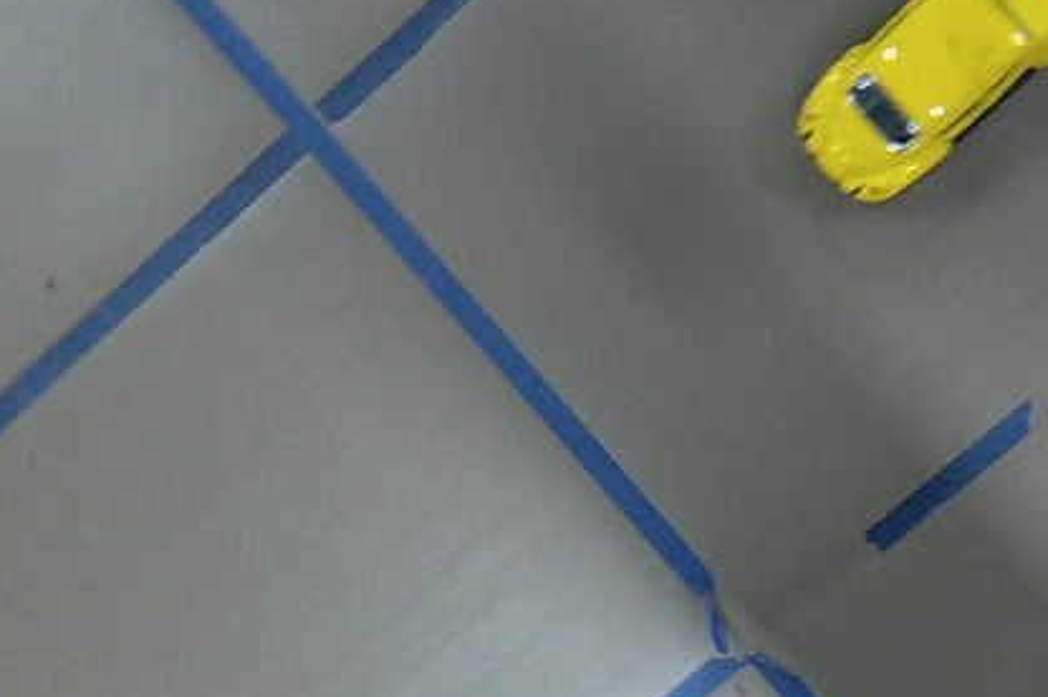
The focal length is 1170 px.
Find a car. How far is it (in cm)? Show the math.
Pixel: (955, 54)
Endpoints: (901, 8), (994, 105)
Size in pixels = sqrt((994 - 901)^2 + (105 - 8)^2) = 134 px
True size: about 4.4 cm
Distance from the camera = focal length * true size / size in pixels = 1170 * 4.4 / 134 = 38.4 cm
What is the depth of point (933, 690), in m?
0.43
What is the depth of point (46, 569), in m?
0.43
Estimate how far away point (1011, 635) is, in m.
0.43
